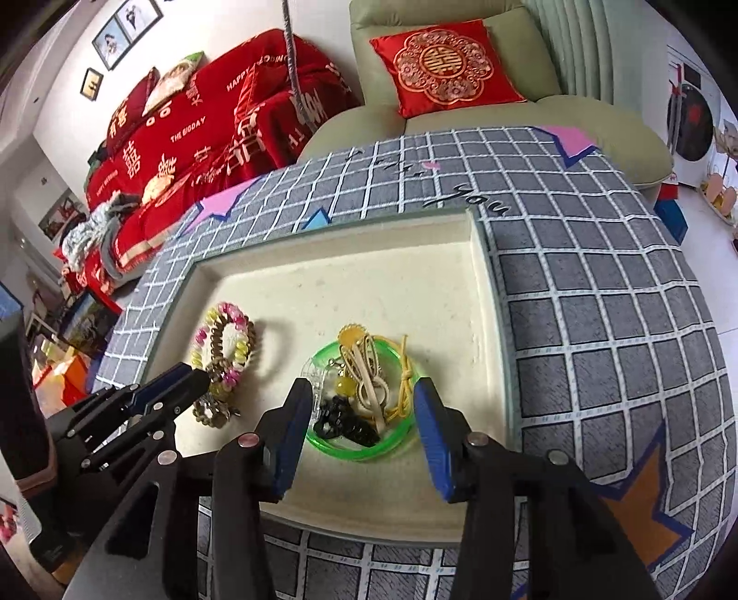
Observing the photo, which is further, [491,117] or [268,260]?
[491,117]

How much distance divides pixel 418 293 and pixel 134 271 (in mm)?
1788

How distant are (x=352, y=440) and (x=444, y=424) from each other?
73mm

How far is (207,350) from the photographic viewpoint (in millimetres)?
208

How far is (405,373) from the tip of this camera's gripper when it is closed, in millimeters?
30

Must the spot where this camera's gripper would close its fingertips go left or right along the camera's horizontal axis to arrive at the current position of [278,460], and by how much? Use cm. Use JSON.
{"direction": "left", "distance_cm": 2.5}

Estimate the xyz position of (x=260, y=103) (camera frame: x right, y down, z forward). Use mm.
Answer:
(-360, -756, 755)

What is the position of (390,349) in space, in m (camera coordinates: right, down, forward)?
(0.017, 0.020, 0.164)

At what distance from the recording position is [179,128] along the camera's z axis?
1.140 metres

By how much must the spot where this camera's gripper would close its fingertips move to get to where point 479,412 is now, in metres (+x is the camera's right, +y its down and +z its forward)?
(0.065, 0.018, 0.015)

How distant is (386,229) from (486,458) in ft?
0.606

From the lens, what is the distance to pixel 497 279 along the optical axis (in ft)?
0.615

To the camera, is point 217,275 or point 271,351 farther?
point 217,275

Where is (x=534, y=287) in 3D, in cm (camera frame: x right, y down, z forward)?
(12.3, -2.0, 17.4)

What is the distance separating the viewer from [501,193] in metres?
0.237

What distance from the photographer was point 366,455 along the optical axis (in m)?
0.139

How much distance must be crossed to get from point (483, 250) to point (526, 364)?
76 millimetres

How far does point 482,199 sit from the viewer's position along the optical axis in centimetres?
23.9

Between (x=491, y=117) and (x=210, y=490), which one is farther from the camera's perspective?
(x=491, y=117)

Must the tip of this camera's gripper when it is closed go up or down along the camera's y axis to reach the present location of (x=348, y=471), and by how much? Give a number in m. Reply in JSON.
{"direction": "down", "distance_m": 0.054}

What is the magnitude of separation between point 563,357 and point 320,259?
8.29 inches

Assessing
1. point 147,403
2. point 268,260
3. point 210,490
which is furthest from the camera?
point 268,260

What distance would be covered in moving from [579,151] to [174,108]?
6.165 ft

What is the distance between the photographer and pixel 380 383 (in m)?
0.153

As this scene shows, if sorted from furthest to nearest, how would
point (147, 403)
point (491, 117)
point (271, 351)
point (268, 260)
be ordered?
point (491, 117), point (268, 260), point (271, 351), point (147, 403)

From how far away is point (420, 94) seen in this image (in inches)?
25.53

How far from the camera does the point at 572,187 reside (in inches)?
8.50
